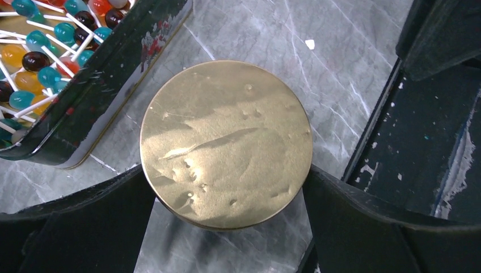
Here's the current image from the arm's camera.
Estimate the gold lid seen at [226, 136]'s real width, not how big it looks in the image. No need to be exact. Don't use digits.

seventy-nine millimetres

Quick one: depth of the gold lid seen at [226, 136]? No need to be exact. Don't use digits.

one hundred fourteen millimetres

